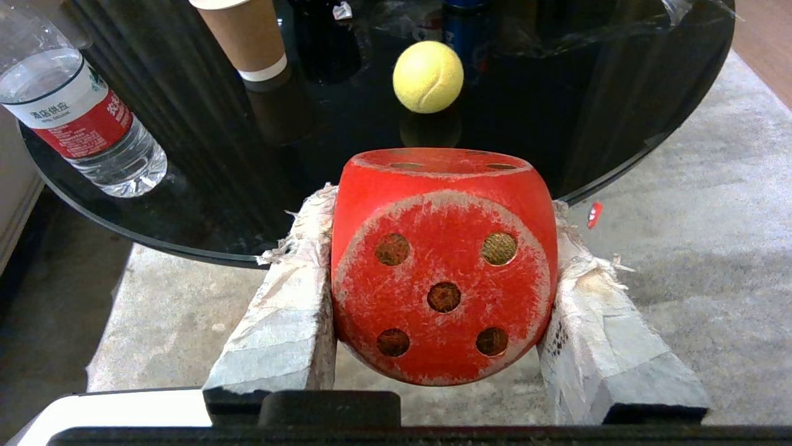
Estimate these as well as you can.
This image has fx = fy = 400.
Prompt: Dragging the brown paper cup to the right in the image: away from the centre or toward the centre?
Options: away from the centre | toward the centre
Response: toward the centre

Prompt: If a wiper moved rightward across the whole photo, which would it pass later, the brown paper cup or the tennis ball?
Options: the brown paper cup | the tennis ball
Response: the tennis ball

Prompt: If you numbered the small red cap at (593,214) and the tennis ball from right to left, which would get number 1: the small red cap at (593,214) or the tennis ball?
Options: the tennis ball | the small red cap
Response: the small red cap

